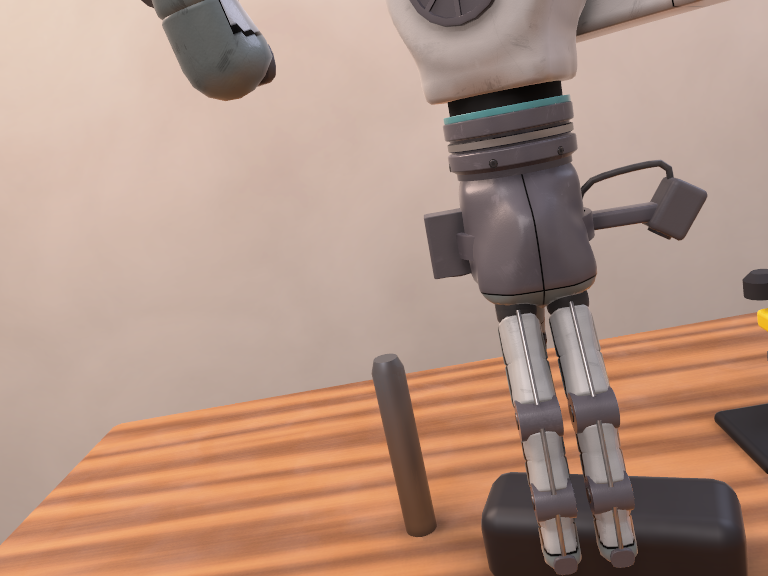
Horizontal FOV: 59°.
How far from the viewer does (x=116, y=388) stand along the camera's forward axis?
1276 millimetres

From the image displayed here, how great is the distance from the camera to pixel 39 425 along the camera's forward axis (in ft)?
4.27

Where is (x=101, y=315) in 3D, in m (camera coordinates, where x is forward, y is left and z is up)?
(1.241, 0.519, -0.050)

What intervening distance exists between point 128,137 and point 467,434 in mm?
855

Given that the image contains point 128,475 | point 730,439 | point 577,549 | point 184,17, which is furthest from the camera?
point 128,475

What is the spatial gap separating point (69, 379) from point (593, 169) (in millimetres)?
1026

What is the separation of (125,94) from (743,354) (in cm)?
100.3

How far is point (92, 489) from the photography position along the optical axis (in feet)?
2.09

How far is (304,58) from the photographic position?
1116 mm

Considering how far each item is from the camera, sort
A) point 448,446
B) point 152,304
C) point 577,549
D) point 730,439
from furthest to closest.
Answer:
1. point 152,304
2. point 448,446
3. point 730,439
4. point 577,549

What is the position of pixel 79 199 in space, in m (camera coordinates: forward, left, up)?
(1.189, 0.536, 0.156)

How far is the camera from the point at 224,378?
1.26m

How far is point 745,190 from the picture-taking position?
1140 millimetres

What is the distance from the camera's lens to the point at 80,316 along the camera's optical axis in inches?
48.93

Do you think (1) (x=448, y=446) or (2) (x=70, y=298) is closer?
(1) (x=448, y=446)

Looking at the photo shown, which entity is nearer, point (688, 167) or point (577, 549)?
point (577, 549)

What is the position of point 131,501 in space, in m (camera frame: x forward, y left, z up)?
(0.599, 0.224, -0.189)

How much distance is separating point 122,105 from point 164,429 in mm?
645

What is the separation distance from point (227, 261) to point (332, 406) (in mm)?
567

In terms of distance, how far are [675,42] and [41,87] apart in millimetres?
1051

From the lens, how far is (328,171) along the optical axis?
3.805 feet

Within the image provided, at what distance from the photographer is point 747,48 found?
1085mm

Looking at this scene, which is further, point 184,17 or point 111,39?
point 111,39
